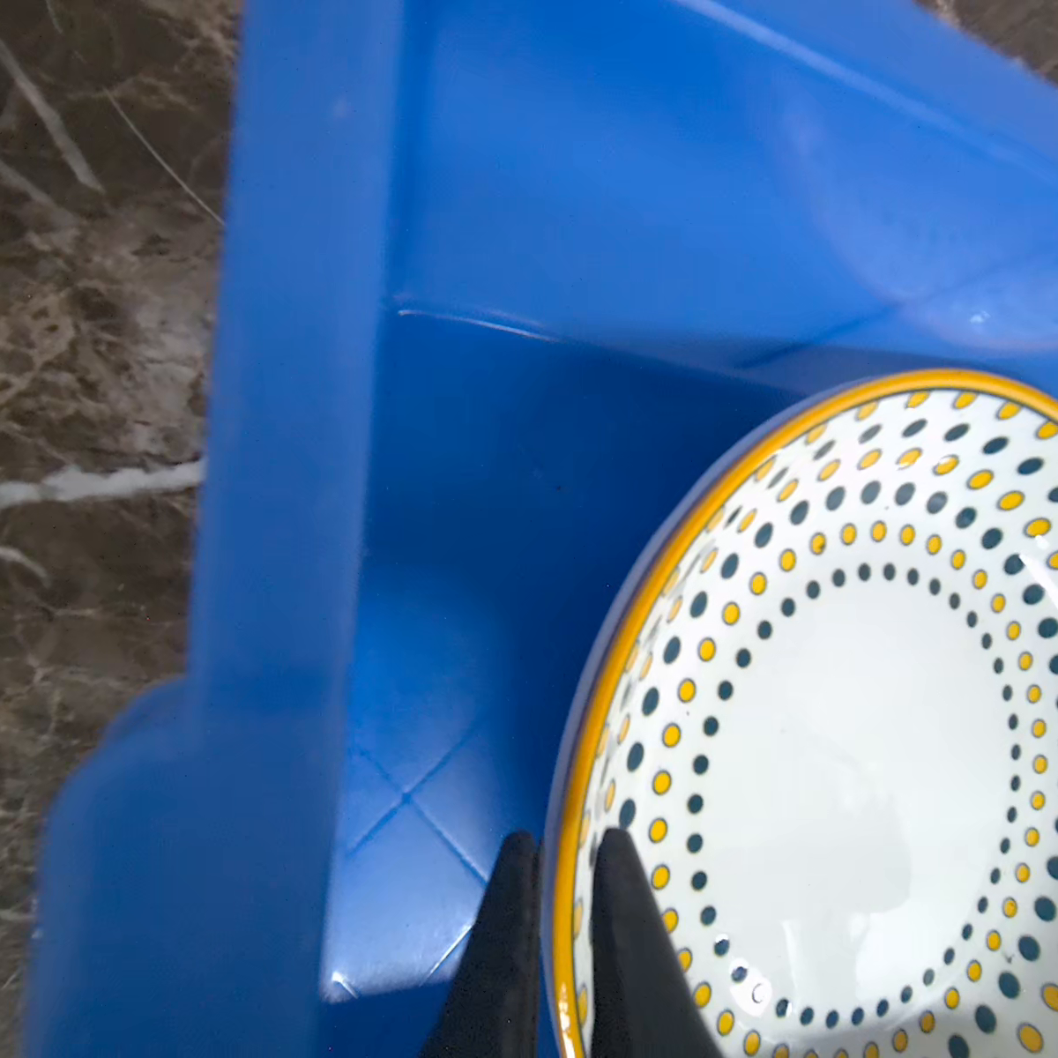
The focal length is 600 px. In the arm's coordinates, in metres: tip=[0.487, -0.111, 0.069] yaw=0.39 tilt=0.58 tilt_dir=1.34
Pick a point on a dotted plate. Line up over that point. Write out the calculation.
Dotted plate: pixel (893, 736)
Where the gripper would land: (479, 751)
Error right in the picture ≈ 0.114 m
Error up in the picture ≈ -0.005 m (as if seen from straight overhead; perspective puts the point's pixel above the landing spot)
Picture right, in the arm's axes = (cos(yaw), sin(yaw)) = (cos(0.39), sin(0.39)) = (0.925, 0.380)
Picture up, in the arm's axes = (-sin(yaw), cos(yaw)) = (-0.380, 0.925)
Move = error right × picture right + error up × picture up = 0.114 × (0.925, 0.380) + (-0.005) × (-0.380, 0.925) = (0.107, 0.039) m
Target = tip + move = (0.487, -0.111) + (0.107, 0.039) = (0.594, -0.072) m
Distance to move = √(0.107² + 0.039²) = 0.114 m
Lined up before moving (within 0.02 m)? 0.114 ≥ 0.02, so no
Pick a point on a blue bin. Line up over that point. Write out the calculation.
Blue bin: pixel (587, 226)
Where the gripper would land: (479, 751)
Error right in the picture ≈ 0.005 m
Error up in the picture ≈ 0.097 m
Picture right, in the arm's axes = (cos(yaw), sin(yaw)) = (cos(0.39), sin(0.39)) = (0.925, 0.380)
Picture up, in the arm's axes = (-sin(yaw), cos(yaw)) = (-0.380, 0.925)
Move = error right × picture right + error up × picture up = 0.005 × (0.925, 0.380) + 0.097 × (-0.380, 0.925) = (-0.032, 0.092) m
Target = tip + move = (0.487, -0.111) + (-0.032, 0.092) = (0.455, -0.019) m
Distance to move = √((-0.032)² + 0.092²) = 0.097 m
Lined up before moving (within 0.02 m)? 0.097 ≥ 0.02, so no
